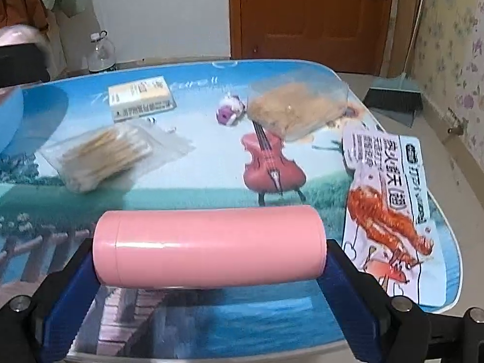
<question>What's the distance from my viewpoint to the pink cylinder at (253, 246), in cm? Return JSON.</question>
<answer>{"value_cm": 10.1}</answer>
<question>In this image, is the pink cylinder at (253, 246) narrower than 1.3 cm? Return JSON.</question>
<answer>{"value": false}</answer>
